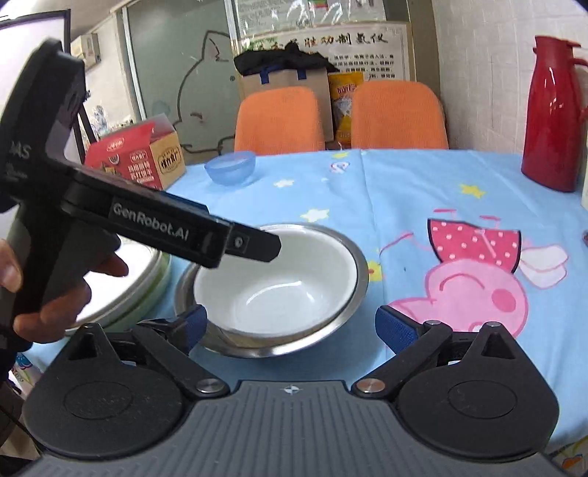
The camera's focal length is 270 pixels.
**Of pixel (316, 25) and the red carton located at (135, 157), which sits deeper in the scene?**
pixel (316, 25)

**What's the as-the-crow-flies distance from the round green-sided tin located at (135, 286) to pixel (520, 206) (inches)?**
19.2 inches

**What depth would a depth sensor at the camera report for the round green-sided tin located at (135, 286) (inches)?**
8.5 inches

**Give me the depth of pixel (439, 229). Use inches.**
11.2 inches

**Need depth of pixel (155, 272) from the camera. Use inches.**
9.6 inches

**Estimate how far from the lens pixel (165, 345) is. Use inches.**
2.8 inches

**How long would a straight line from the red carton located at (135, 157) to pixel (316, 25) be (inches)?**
46.7 inches

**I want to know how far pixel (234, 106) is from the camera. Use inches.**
57.7 inches

